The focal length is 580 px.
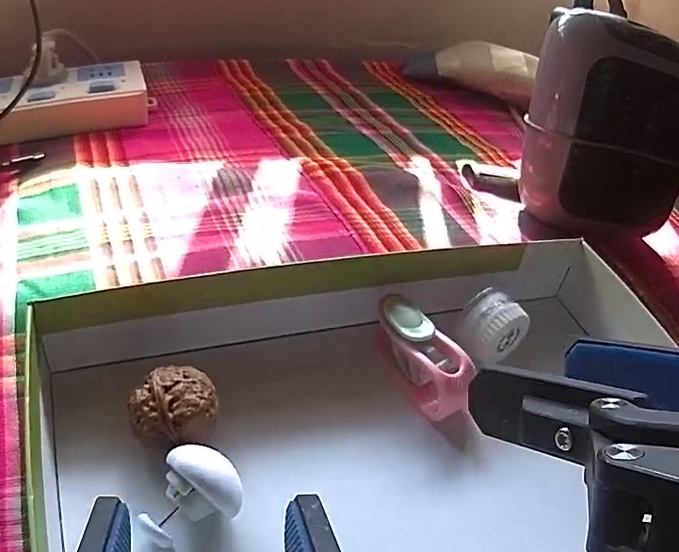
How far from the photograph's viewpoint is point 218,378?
0.202 meters

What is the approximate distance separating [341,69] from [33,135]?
287 millimetres

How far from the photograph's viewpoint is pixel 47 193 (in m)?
0.285

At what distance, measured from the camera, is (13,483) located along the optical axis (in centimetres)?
15.4

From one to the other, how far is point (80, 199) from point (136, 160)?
0.168ft

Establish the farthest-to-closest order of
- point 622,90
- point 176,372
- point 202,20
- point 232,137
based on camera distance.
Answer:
point 202,20, point 232,137, point 622,90, point 176,372

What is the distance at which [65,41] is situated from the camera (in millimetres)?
396

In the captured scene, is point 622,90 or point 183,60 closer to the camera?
point 622,90

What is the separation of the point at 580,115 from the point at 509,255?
10.7 cm

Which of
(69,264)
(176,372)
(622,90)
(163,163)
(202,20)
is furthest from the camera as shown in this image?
(202,20)

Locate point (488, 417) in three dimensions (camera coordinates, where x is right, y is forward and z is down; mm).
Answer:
(40, 147, 35)

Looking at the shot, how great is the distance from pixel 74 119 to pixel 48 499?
0.280 m

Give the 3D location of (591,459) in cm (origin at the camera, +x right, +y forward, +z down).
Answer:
(5.2, 10.4, 3.3)

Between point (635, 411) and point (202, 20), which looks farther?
point (202, 20)

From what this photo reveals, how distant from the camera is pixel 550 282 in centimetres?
27.2

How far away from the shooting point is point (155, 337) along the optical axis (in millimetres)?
199

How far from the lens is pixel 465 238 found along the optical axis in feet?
1.028

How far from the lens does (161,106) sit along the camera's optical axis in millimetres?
398

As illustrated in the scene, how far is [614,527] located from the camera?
0.082m

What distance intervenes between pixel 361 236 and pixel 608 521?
0.221 meters

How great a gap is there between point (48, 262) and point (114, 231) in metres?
0.036

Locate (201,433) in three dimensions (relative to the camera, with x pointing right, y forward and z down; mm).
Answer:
(-41, 165, 47)

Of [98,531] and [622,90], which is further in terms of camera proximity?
[622,90]
